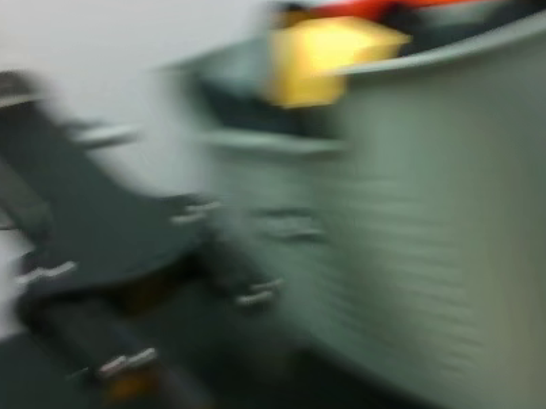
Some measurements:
The depth at the storage box at x=487, y=243 is 35.4 centimeters.
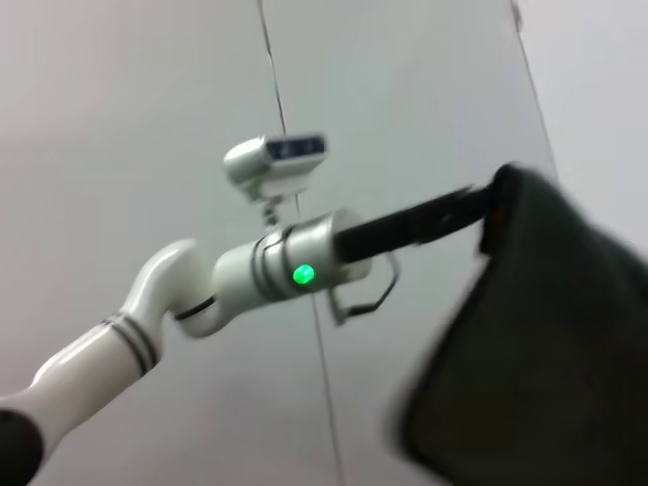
The depth at the spot at x=499, y=84 is 96.7 centimeters.
